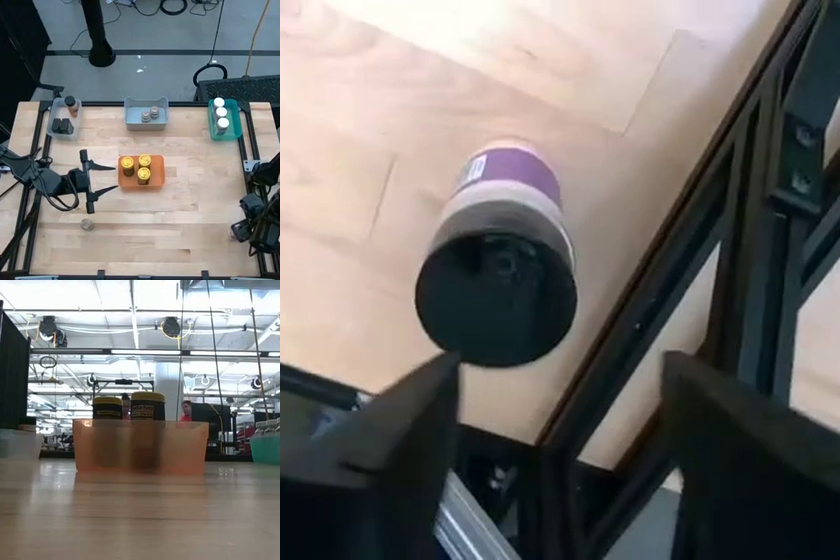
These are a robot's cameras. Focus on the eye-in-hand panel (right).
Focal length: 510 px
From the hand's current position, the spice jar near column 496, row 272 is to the left.
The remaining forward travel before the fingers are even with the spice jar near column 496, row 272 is 32 millimeters.
